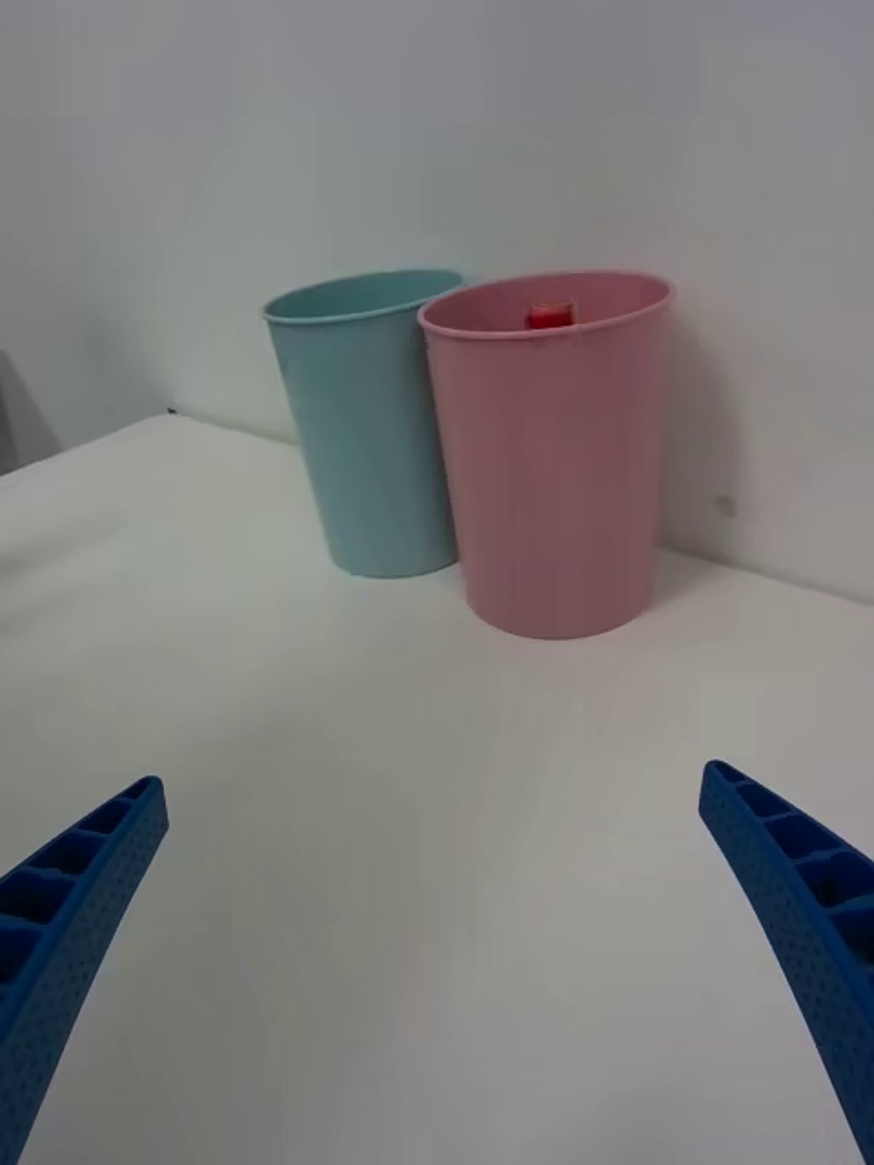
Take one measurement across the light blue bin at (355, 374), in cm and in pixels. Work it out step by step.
True span ≈ 25.9 cm
Edge pixels: (363, 275), (363, 574)
Span in pixels = 574 - 275 = 299 px
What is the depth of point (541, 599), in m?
0.500
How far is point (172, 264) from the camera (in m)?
0.893
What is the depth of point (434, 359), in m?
0.454
